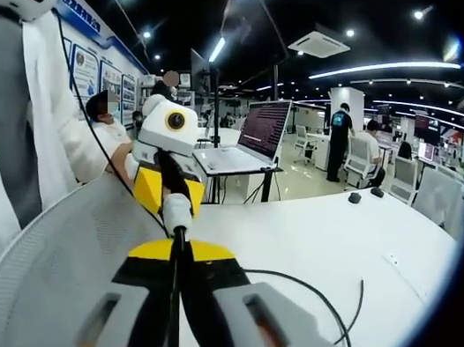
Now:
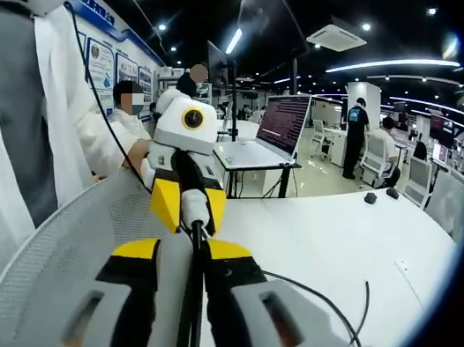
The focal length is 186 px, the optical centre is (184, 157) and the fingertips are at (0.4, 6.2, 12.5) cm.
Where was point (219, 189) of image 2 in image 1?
[197, 182]
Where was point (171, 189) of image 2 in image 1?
[154, 177]
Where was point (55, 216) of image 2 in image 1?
[41, 216]
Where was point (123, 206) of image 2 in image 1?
[107, 209]
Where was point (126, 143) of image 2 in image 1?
[109, 148]
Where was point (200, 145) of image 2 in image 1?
[182, 147]
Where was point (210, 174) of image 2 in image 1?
[189, 170]
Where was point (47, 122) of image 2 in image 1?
[32, 126]
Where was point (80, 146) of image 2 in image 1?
[64, 151]
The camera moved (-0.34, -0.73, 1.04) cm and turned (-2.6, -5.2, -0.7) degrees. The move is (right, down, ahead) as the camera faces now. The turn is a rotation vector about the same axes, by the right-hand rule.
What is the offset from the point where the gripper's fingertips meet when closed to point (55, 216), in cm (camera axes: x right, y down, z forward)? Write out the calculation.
Same point in image 1: (41, 216)
Lens distortion: too large to triangulate
Depth by eye ~ 15.5 cm
Right of the camera ~ -13.8 cm
Down from the camera ~ 6.2 cm
Offset = (right, down, depth) - fingertips = (-13.8, 6.2, 15.5) - (0.4, 6.2, 12.5) = (-14.2, 0.0, 3.0) cm
Would the fingertips close on that exact spot? no
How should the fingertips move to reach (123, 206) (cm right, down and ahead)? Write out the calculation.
Same point in image 1: (107, 209)
Lens distortion: small
Without the rotation = (107, 209) rotated by (2.6, 5.2, 0.7) degrees = (126, 198)
Shift in y = 198 - 206 = -8 px, too small to triangulate
Depth by eye ~ 26.7 cm
Right of the camera ~ -9.3 cm
Down from the camera ~ 7.5 cm
Offset = (right, down, depth) - fingertips = (-9.3, 7.5, 26.7) - (0.4, 6.2, 12.5) = (-9.7, 1.3, 14.2) cm
Would the fingertips close on that exact spot? no
